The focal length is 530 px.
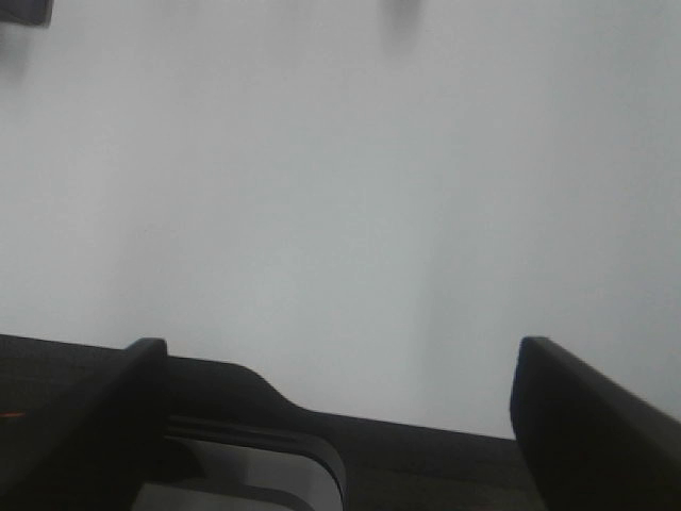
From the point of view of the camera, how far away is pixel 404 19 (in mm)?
406

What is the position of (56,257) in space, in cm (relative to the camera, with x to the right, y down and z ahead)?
(-21.5, 1.5, 40.7)

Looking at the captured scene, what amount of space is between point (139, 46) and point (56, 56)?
68 millimetres

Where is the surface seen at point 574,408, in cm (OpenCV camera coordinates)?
(4.1, 3.0, 9.4)

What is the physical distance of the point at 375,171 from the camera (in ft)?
1.290

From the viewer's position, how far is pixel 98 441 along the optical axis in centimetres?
8.7

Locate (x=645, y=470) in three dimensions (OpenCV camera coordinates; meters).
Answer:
(0.042, 0.032, 0.074)

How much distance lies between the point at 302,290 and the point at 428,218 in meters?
0.105

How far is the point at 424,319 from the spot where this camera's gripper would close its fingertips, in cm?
26.3

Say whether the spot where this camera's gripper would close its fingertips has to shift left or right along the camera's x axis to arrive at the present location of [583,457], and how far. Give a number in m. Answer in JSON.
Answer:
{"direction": "right", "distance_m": 0.041}

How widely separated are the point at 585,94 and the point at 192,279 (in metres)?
0.316

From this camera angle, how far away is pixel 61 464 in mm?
76

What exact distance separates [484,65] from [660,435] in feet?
1.177

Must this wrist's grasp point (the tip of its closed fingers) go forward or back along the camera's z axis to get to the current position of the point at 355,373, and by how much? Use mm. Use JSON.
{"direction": "forward", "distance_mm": 254}

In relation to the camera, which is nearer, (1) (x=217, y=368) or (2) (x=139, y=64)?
(1) (x=217, y=368)

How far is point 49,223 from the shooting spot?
411 mm

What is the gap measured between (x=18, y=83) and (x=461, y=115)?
0.349 m

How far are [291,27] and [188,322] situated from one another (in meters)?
0.237

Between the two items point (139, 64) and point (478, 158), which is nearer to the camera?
point (478, 158)

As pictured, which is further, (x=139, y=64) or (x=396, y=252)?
(x=139, y=64)

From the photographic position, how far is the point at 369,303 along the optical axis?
38.0 centimetres

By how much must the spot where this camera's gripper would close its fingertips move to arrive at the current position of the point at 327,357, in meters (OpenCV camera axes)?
(-0.010, 0.054, 0.257)

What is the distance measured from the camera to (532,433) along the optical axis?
110 millimetres

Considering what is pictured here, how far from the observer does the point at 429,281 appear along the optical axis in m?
0.378

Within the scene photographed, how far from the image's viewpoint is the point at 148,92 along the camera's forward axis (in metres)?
0.417
